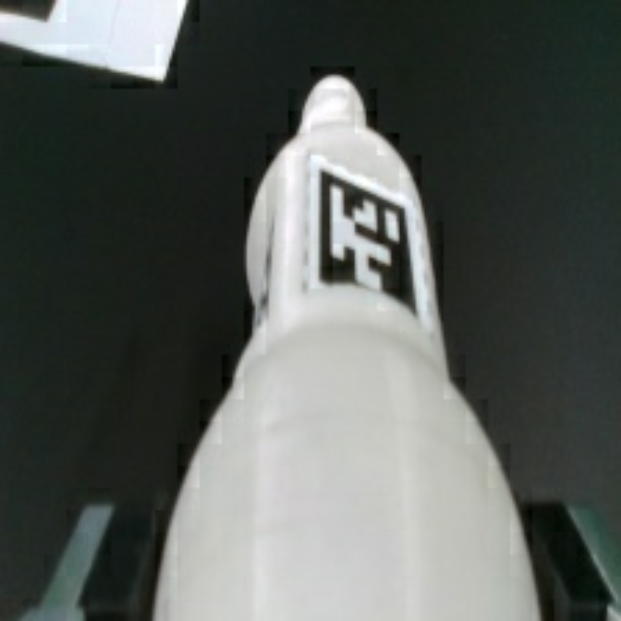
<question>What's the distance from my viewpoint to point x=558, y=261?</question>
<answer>Estimated at 0.146 m.</answer>
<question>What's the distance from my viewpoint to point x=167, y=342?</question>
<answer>Estimated at 0.126 m.</answer>
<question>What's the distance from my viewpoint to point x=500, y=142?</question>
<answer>Estimated at 0.165 m.</answer>
